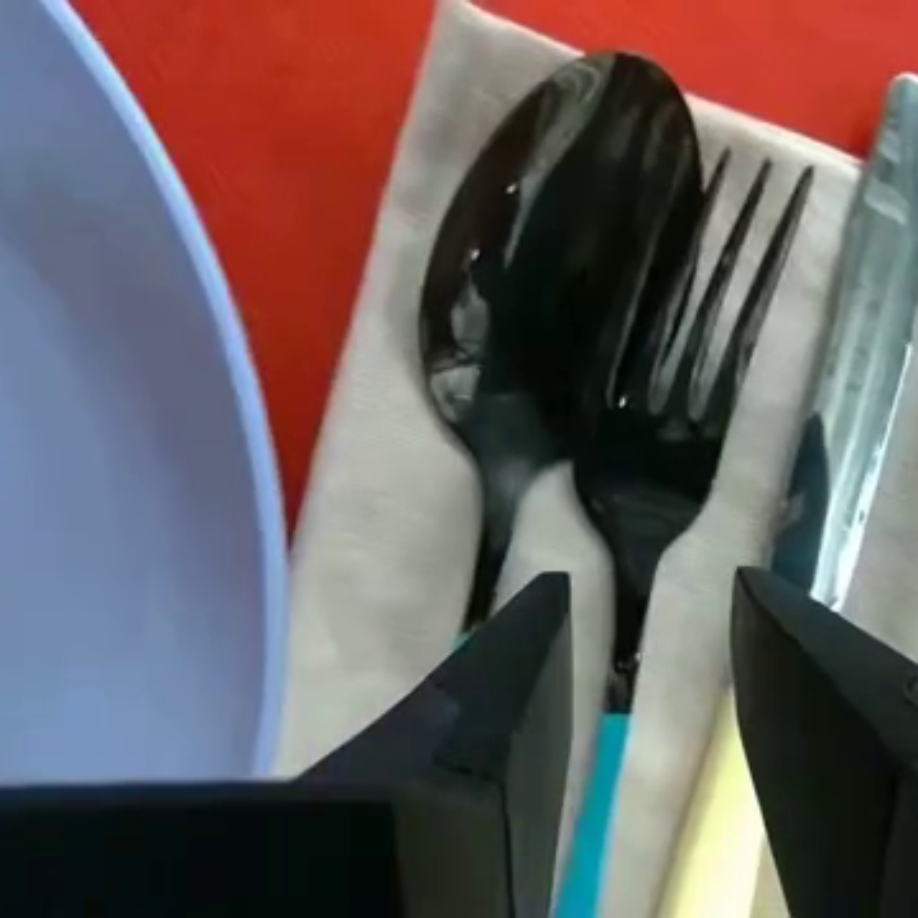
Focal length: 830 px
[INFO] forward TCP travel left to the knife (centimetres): 4.3
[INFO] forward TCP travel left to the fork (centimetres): 3.5
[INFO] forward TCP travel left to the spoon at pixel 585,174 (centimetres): 3.9
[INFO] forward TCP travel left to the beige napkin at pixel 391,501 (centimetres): 3.4
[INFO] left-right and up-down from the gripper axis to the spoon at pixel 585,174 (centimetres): left 0.8; up 5.2
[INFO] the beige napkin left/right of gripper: left
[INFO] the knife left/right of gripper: right
